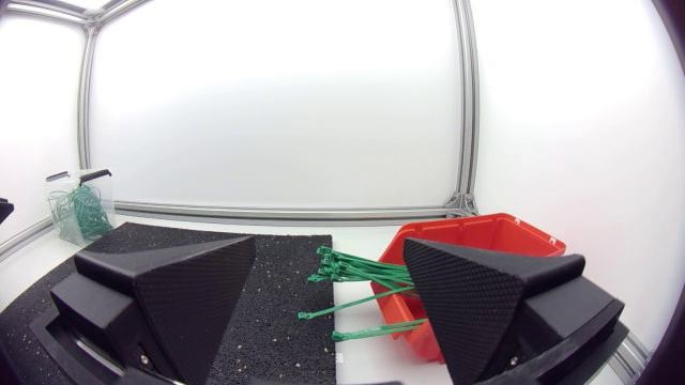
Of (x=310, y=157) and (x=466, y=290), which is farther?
(x=310, y=157)

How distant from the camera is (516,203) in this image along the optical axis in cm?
40.8

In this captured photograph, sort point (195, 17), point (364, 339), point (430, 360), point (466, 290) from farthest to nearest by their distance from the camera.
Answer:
1. point (195, 17)
2. point (364, 339)
3. point (430, 360)
4. point (466, 290)

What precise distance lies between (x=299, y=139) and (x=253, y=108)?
14.7 cm

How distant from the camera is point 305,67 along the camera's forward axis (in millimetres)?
566

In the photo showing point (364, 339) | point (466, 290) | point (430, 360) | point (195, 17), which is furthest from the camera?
point (195, 17)

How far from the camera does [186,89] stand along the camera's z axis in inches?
22.33

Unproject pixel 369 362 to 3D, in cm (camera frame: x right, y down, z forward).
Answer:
(4.1, 20.2, 21.3)

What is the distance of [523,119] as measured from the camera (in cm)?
37.1

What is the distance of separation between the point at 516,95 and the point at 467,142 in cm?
20.6

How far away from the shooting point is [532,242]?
23.8cm

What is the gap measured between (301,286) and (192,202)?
1.590 feet

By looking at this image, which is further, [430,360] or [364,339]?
[364,339]

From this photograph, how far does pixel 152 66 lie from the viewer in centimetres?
54.3

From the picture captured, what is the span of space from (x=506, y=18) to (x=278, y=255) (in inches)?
27.81

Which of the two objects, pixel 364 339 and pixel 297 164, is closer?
pixel 364 339

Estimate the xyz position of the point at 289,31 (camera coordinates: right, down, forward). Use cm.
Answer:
(-11.1, -38.7, 54.1)

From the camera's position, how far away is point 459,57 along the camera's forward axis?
21.64 inches

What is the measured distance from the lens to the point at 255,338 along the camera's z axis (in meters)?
0.233

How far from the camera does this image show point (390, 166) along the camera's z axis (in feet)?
2.048

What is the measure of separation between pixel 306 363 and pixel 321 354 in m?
0.021

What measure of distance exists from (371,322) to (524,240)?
9.49 inches

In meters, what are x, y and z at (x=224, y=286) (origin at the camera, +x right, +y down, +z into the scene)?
(-0.038, 0.037, 0.074)
